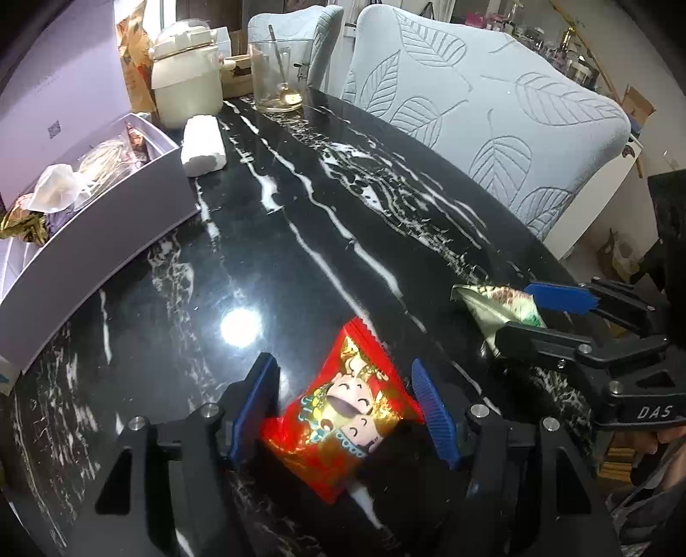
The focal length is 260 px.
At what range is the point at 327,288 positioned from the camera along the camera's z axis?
0.501 ft

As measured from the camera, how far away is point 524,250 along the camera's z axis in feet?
0.646

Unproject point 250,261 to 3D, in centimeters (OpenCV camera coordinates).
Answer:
(-5.7, -1.8, 15.7)

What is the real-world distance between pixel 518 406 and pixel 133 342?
23.4 centimetres

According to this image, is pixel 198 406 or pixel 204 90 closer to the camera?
pixel 198 406

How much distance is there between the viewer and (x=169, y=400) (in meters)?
0.106

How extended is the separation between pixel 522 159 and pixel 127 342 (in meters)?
0.422

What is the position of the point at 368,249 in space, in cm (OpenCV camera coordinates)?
(1.8, -2.7, 17.2)

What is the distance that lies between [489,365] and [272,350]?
0.410 ft

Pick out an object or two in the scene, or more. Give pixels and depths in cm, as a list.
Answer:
- worktop (300, 240): 17.1 cm
- red packet (343, 420): 8.4 cm

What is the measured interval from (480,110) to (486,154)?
0.219 feet

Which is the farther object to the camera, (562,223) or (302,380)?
(562,223)

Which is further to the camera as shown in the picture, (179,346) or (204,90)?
(204,90)

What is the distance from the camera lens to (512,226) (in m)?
0.215

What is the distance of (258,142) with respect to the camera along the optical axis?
24.3 centimetres

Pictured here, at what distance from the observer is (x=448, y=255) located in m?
0.178

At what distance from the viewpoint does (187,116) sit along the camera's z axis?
24.3 centimetres

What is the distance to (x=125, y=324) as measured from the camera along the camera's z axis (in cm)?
12.3
